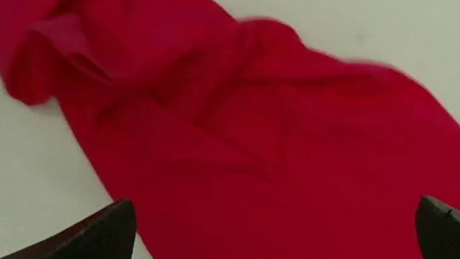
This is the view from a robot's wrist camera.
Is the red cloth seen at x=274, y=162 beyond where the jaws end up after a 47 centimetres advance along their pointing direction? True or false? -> False.
